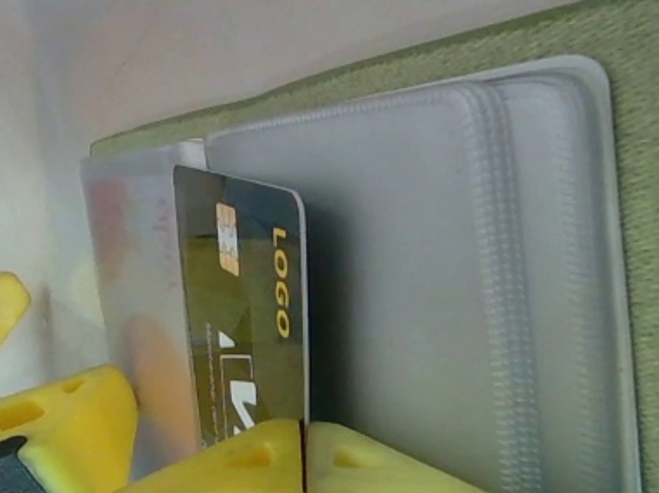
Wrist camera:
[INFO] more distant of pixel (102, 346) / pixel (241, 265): Pixel (102, 346)
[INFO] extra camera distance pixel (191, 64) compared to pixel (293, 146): 3.5 centimetres
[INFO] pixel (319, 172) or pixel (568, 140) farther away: Pixel (319, 172)
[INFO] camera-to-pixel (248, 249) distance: 10.8 centimetres
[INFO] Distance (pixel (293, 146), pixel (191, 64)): 4.8 centimetres
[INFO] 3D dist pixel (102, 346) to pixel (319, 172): 13.8 centimetres
